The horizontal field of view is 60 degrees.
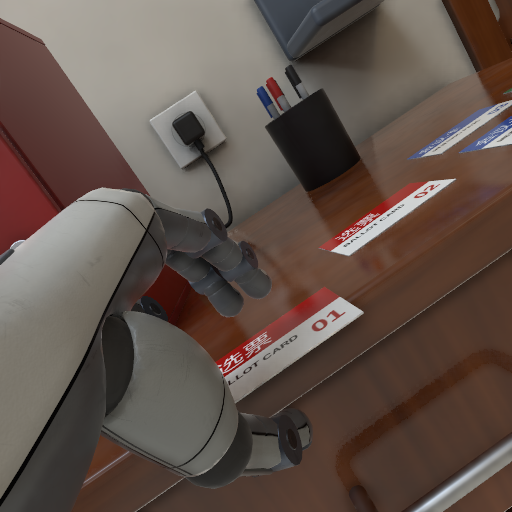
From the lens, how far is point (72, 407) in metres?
0.076

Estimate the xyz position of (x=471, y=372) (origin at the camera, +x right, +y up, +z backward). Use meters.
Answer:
(0.122, -0.066, -0.250)

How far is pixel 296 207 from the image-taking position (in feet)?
1.728

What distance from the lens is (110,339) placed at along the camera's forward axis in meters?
0.094

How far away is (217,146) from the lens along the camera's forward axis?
2.217 feet

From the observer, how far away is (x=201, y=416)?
0.104m

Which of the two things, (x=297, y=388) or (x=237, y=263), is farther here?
(x=297, y=388)

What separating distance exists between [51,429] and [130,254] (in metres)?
0.051

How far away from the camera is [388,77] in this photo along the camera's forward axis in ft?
2.302

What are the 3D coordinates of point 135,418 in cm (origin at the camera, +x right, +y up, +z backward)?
(-2.6, -3.5, -9.5)

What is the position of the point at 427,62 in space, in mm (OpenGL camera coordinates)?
(276, 312, -708)

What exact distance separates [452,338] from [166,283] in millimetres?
248

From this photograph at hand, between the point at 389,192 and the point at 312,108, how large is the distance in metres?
0.226

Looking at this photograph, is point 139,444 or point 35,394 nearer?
point 35,394

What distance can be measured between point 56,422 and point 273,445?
8.6 cm

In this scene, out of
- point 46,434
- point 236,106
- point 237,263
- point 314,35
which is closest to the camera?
point 46,434

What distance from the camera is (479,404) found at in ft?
0.831

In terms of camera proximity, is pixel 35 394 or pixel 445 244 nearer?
pixel 35 394

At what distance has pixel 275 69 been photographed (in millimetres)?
673

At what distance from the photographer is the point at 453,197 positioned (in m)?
0.255

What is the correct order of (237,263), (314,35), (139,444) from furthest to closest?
(314,35)
(237,263)
(139,444)

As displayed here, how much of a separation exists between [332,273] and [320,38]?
471 millimetres

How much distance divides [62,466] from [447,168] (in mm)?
307
